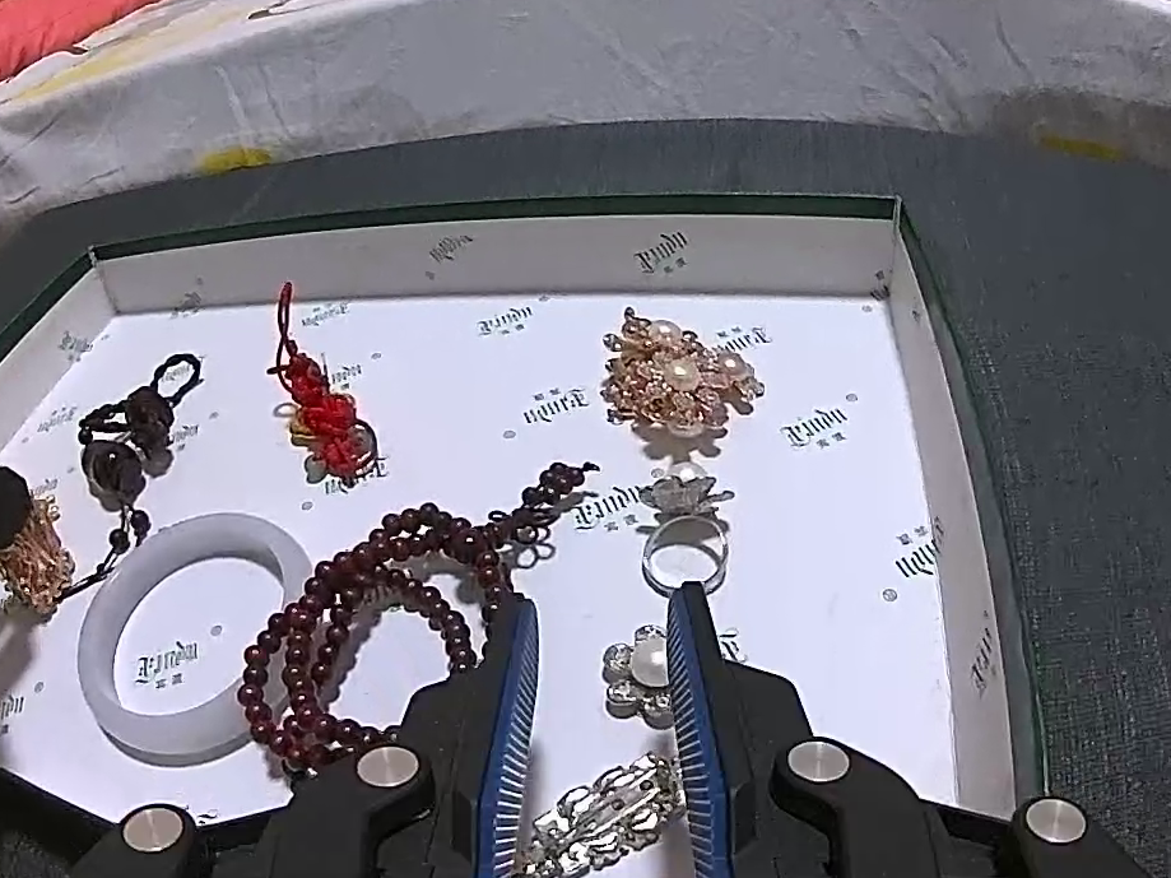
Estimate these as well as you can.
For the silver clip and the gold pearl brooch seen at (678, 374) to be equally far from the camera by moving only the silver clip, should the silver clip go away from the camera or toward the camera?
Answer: away from the camera
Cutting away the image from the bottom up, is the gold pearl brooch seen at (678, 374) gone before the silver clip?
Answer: no
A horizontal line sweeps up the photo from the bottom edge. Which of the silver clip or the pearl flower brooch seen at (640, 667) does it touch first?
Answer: the silver clip
